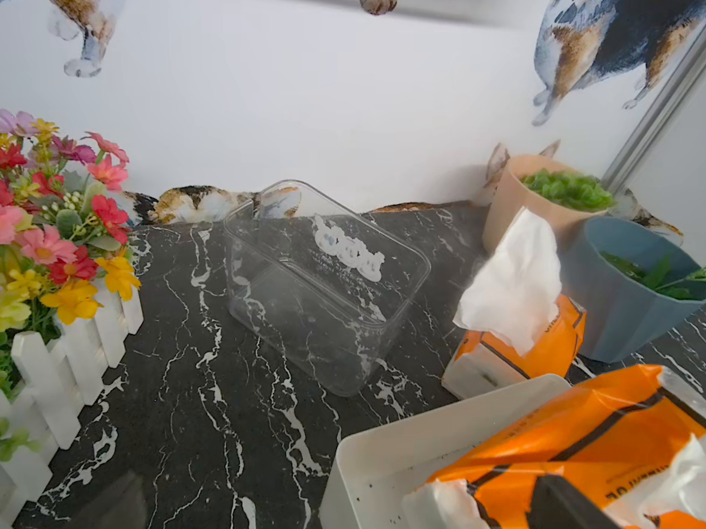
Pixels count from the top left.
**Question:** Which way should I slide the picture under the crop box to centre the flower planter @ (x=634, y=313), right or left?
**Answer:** Left.

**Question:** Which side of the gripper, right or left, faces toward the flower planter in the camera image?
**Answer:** Right.

